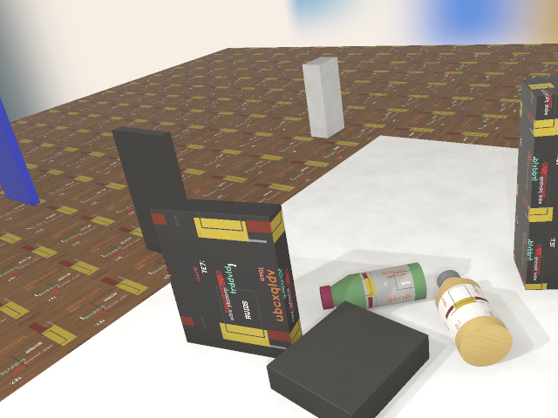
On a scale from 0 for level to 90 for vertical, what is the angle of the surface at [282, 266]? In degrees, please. 89°
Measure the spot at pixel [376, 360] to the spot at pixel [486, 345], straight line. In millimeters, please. 118 millimetres
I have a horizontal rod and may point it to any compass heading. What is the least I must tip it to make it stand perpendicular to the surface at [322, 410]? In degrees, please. 0°
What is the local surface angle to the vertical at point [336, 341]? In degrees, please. 90°
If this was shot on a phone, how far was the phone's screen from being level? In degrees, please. 64°
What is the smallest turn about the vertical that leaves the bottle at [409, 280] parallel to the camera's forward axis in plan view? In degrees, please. 89°
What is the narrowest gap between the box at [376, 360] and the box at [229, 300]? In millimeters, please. 7 millimetres
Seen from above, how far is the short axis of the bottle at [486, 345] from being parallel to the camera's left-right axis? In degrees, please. 2°
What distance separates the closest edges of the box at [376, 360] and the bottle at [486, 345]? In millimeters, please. 26 millimetres
